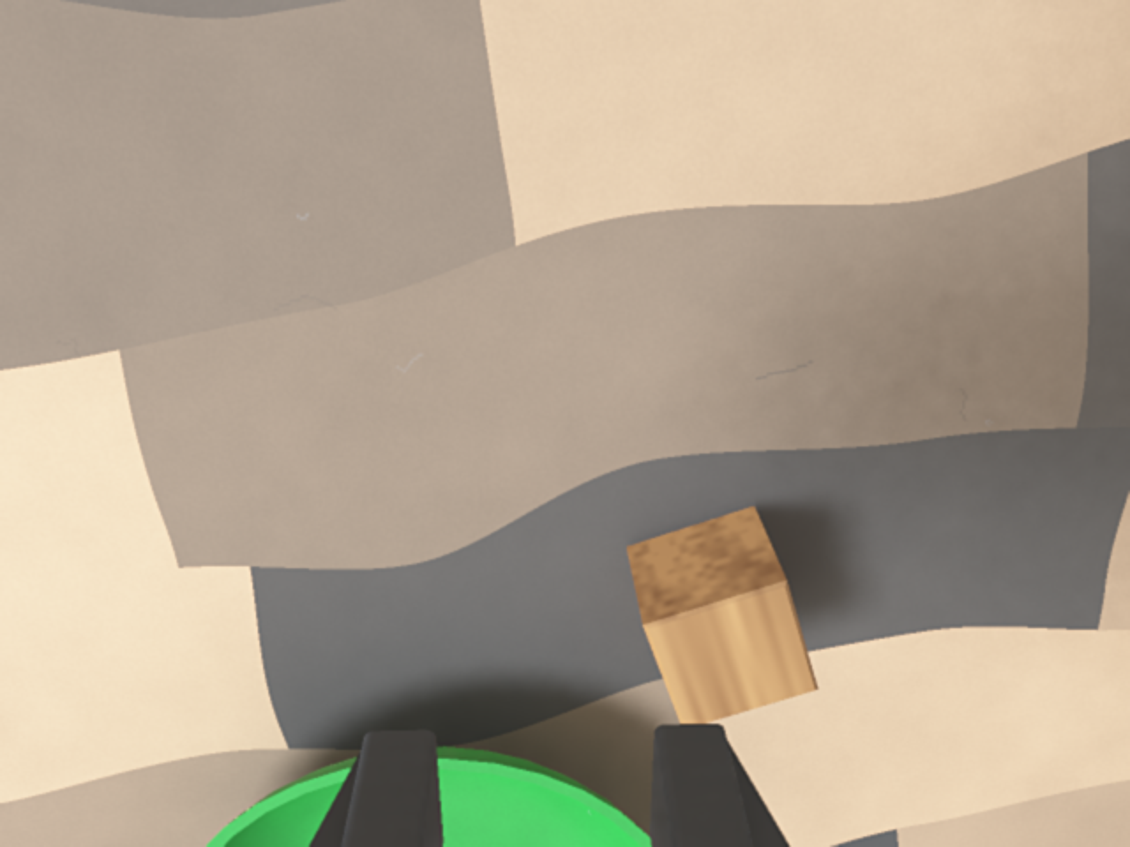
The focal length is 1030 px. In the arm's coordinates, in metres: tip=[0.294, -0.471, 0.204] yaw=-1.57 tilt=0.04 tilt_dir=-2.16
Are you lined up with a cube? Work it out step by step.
Cube: pixel (721, 618)
Where the gripper would land: (521, 386)
Gap right in the image: about 0.037 m
Gap up in the image: about -0.037 m
Image right, in the arm's axes = (cos(yaw), sin(yaw)) = (cos(-1.57), sin(-1.57)) = (0.001, -1.000)
Image up, in the arm's axes = (-sin(yaw), cos(yaw)) = (1.000, 0.001)
Move = gap right * image right + gap up * image up = 0.037 * (0.001, -1.000) + (-0.037) * (1.000, 0.001) = (-0.037, -0.037) m
New position = tip + move = (0.294, -0.471) + (-0.037, -0.037) = (0.257, -0.508) m
Length of the move = sqrt((-0.037)^2 + (-0.037)^2) = 0.052 m
Lined up (within 0.02 m)? 0.052 >= 0.02, so no
